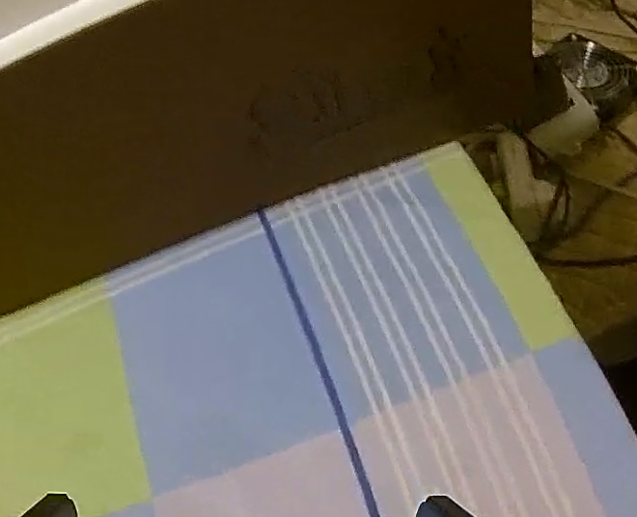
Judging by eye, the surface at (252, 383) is 10.6 in from the camera.
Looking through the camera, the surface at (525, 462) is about 9.0 in away.
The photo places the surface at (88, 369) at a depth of 11.4 in.
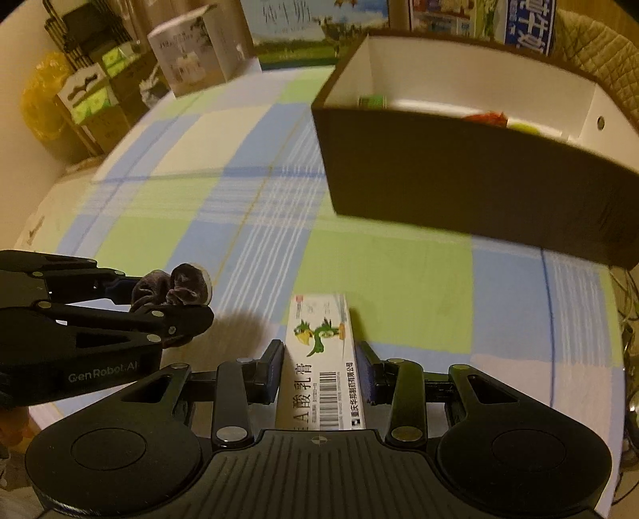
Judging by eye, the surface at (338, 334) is 5.8 in from the camera.
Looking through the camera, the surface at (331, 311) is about 6.4 in away.
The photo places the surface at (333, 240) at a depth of 10.6 in.
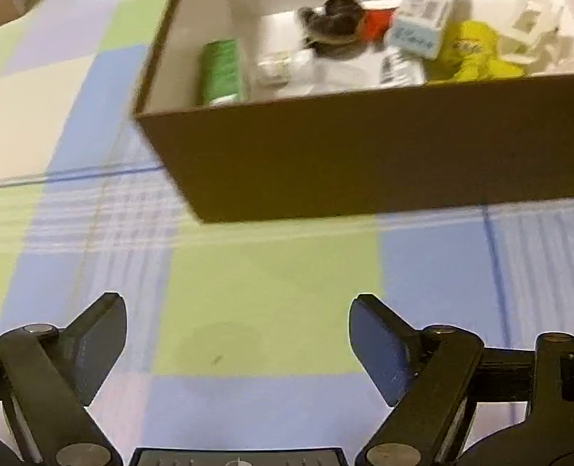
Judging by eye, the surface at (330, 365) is 12.4 in from the camera.
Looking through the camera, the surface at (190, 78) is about 14.9 in away.
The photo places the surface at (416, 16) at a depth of 14.5 in.
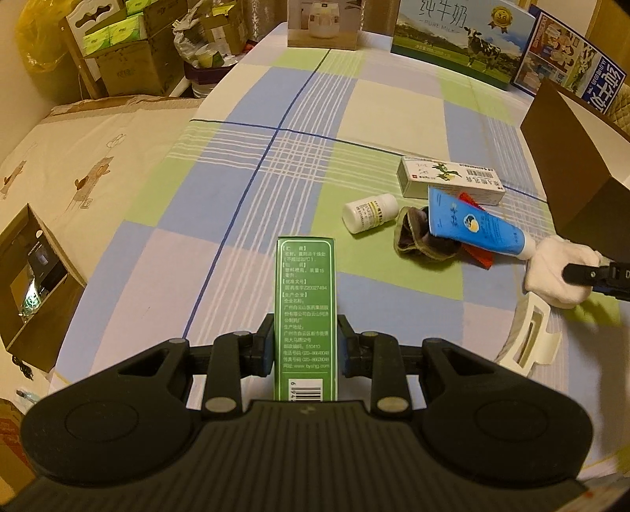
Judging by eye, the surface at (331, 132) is 13.4 in from the camera.
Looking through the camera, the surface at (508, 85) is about 17.8 in away.
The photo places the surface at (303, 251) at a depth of 5.7 in.
